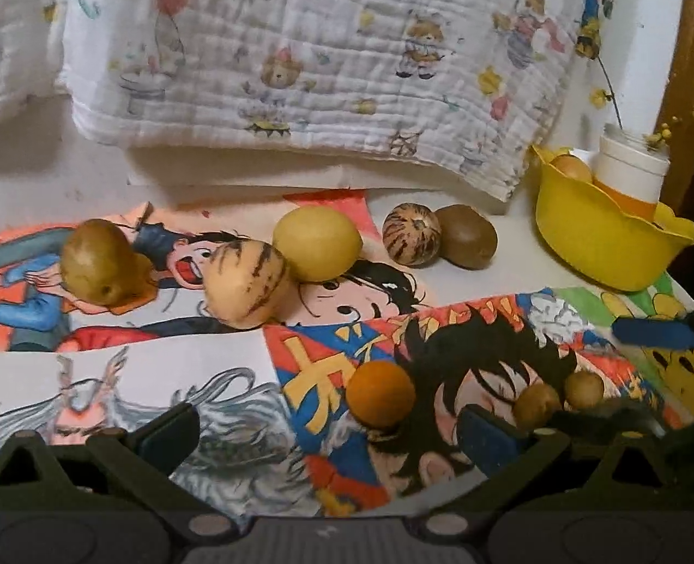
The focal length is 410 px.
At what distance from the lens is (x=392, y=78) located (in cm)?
30.5

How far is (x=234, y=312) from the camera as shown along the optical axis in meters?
0.22

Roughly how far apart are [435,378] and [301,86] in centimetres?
22.9

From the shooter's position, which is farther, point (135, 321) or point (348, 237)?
point (348, 237)

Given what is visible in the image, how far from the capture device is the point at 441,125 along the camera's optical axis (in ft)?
1.13

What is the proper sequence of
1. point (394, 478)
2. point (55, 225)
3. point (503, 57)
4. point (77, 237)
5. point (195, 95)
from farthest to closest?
point (503, 57) → point (55, 225) → point (195, 95) → point (77, 237) → point (394, 478)

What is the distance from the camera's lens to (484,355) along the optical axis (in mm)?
254

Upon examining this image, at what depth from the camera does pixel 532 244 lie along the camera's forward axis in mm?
424

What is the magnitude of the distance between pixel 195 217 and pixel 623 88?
578mm

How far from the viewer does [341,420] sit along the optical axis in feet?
0.65

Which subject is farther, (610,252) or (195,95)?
(610,252)

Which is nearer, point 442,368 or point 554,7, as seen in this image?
point 442,368

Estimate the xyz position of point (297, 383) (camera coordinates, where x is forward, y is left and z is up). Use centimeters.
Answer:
(20.8, 2.6, -5.4)

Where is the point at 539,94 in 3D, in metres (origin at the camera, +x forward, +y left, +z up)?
(0.350, -0.199, 0.195)

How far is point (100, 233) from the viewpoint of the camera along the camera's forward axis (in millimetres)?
218

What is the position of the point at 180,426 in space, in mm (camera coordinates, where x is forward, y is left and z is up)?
(113, 52, -45)

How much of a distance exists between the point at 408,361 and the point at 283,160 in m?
0.19

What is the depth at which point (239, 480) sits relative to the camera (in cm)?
16.0

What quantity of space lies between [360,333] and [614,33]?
0.51m

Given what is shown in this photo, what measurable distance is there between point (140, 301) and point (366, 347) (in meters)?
0.15

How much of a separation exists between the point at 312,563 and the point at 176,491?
0.03 meters

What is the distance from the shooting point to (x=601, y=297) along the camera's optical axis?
1.185ft

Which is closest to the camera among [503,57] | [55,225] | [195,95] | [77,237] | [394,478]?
[394,478]
